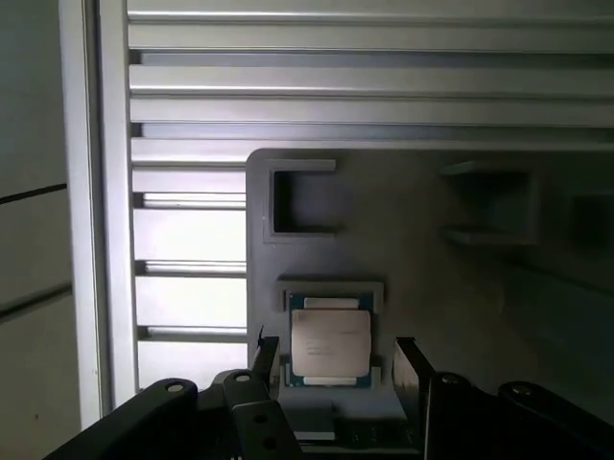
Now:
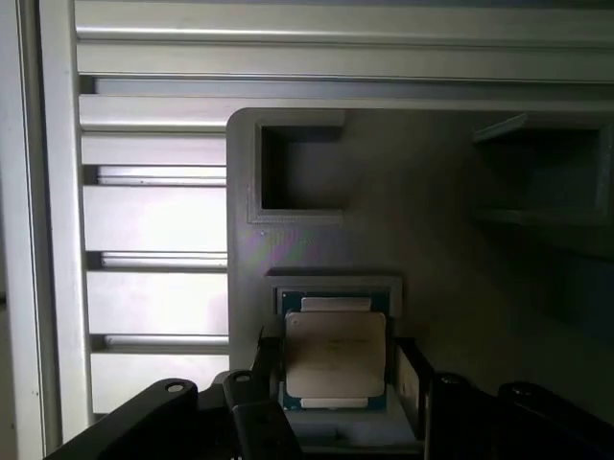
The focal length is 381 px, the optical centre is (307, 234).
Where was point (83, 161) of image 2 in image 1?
[133, 189]
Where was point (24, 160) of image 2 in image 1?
[88, 189]
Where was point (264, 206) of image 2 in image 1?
[275, 230]
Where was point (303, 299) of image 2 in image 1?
[305, 299]
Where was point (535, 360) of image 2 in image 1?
[495, 350]
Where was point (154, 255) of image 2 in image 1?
[188, 264]
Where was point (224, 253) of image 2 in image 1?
[244, 262]
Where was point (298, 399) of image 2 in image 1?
[301, 377]
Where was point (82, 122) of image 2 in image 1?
[132, 158]
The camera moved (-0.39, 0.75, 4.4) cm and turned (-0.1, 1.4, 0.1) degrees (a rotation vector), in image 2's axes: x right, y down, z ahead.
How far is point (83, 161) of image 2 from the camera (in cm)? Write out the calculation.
Same point in image 1: (133, 189)
Lens distortion: small
Without the rotation = (133, 189) rotated by (0.1, -1.4, -0.1) degrees = (122, 188)
Shift in x = 122 − 83 = 39 px
Pixels from centre = 122 − 307 = -185 px
Depth = (focal length × move right − pixels from centre × move ahead) ÷ shift = (381 × (-0.39) − (-185) × 4.4) ÷ 39 = (-148.59 − (-814)) ÷ 39 = 665.41 ÷ 39 = 17.1 cm
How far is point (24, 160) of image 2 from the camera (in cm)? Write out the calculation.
Same point in image 1: (88, 189)
Lens distortion: small
Without the rotation = (88, 189) rotated by (0.1, -1.4, -0.1) degrees = (75, 188)
Shift in x = 75 − 24 = 51 px
Pixels from centre = 75 − 307 = -232 px
Depth = (focal length × move right − pixels from centre × move ahead) ÷ shift = (381 × (-0.39) − (-232) × 4.4) ÷ 51 = (-148.59 − (-1020.8)) ÷ 51 = 872.21 ÷ 51 = 17.1 cm
